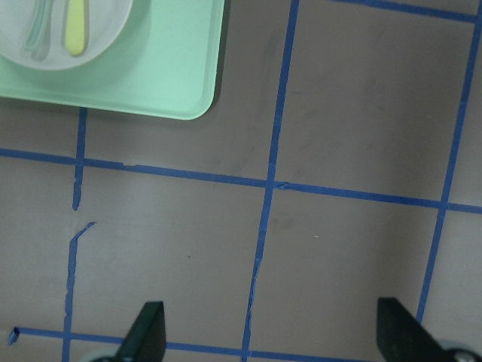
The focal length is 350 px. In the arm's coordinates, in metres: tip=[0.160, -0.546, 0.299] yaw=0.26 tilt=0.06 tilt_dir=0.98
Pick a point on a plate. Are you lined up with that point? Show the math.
Plate: at (108, 15)
Spot straight below the gripper: (242, 212)
Gap right in the picture: about -0.155 m
Gap up in the picture: about 0.244 m
Picture right, in the arm's axes = (cos(yaw), sin(yaw)) = (cos(0.26), sin(0.26)) = (0.966, 0.257)
Picture up, in the arm's axes = (-sin(yaw), cos(yaw)) = (-0.257, 0.966)
Move = gap right * picture right + gap up * picture up = -0.155 * (0.966, 0.257) + 0.244 * (-0.257, 0.966) = (-0.212, 0.196) m
New position = tip + move = (0.160, -0.546) + (-0.212, 0.196) = (-0.052, -0.350) m
Distance to move = sqrt((-0.212)^2 + 0.196^2) = 0.289 m
Lined up (within 0.02 m)? 0.289 >= 0.02, so no
